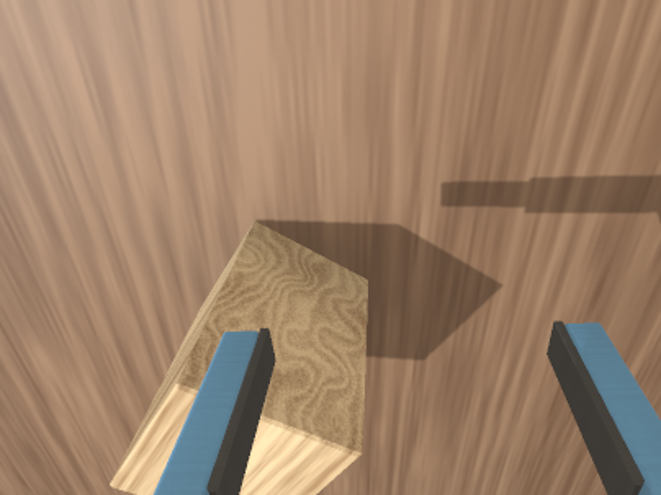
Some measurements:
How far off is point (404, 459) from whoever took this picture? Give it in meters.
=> 0.271 m.
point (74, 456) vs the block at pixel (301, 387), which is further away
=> Point (74, 456).
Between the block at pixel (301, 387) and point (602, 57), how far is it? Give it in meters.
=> 0.144 m.
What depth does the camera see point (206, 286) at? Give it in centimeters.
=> 20.4 cm.
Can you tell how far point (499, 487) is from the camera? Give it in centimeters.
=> 28.2 cm.
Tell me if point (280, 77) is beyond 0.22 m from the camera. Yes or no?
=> No.
